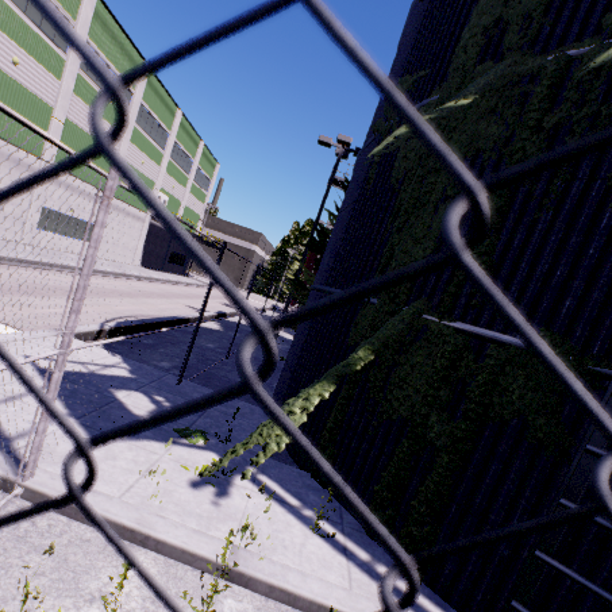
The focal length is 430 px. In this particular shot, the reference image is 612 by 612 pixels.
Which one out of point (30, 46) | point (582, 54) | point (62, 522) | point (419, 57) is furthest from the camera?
point (30, 46)

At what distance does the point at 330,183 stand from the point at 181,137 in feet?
92.9

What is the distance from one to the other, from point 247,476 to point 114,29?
109ft

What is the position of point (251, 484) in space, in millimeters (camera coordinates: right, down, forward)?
(-722, 2357, 5428)

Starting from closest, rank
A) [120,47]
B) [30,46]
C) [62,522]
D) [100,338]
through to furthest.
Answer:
[62,522] → [100,338] → [30,46] → [120,47]

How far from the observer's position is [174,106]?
40.6 m

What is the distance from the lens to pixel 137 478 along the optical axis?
4533 mm

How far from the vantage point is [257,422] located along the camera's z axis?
8007 millimetres

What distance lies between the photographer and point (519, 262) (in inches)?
193

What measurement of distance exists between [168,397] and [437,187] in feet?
18.0

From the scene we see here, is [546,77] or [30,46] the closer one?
[546,77]

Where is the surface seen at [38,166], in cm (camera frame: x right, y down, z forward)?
(-1592, -814, 2536)

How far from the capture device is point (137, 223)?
40.1 meters

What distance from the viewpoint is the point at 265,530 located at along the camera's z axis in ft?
14.7

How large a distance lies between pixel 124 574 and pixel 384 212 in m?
6.10

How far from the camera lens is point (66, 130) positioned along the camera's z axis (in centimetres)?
2697

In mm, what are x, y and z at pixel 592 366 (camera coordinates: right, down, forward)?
(2593, 583, 4141)

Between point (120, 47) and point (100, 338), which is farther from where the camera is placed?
point (120, 47)

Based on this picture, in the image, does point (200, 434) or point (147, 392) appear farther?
point (147, 392)

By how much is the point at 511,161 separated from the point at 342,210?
4704 mm

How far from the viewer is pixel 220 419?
742 centimetres

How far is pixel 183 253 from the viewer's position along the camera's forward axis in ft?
181

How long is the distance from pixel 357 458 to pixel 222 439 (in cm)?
214
